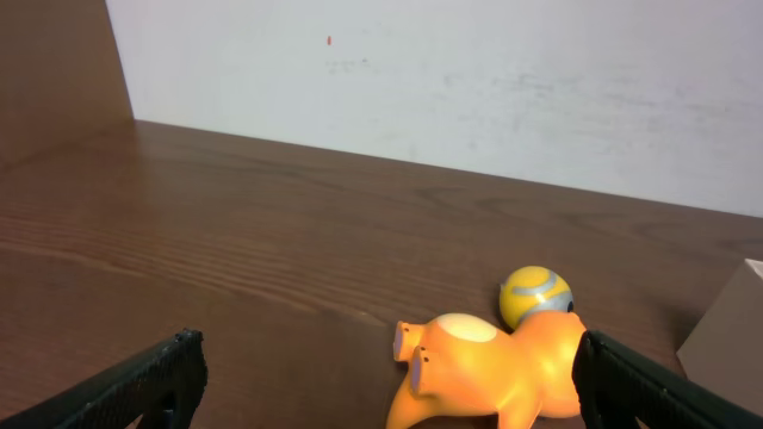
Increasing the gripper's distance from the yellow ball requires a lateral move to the left.
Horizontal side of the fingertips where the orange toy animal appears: right
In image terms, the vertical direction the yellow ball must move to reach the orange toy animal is down.
